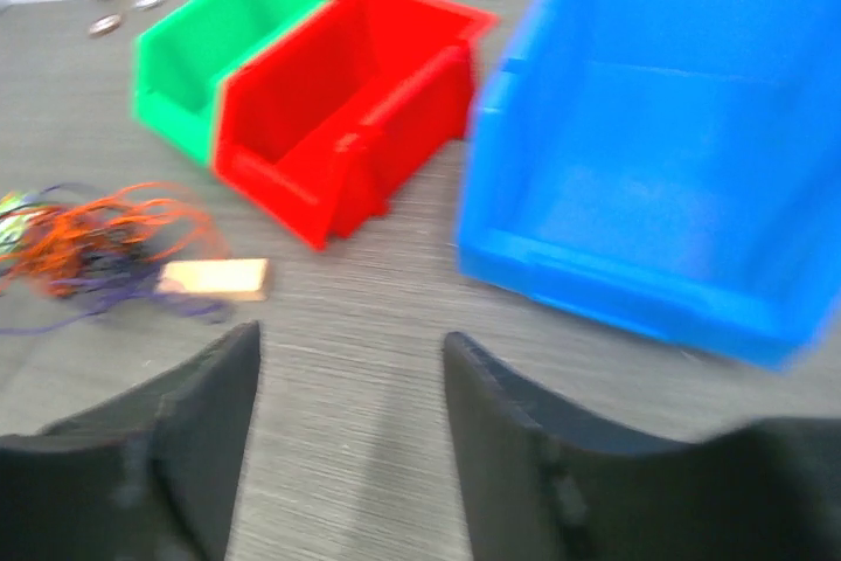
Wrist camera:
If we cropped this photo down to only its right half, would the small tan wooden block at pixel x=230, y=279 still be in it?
no
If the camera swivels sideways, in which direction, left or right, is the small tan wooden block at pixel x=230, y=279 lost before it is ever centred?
right
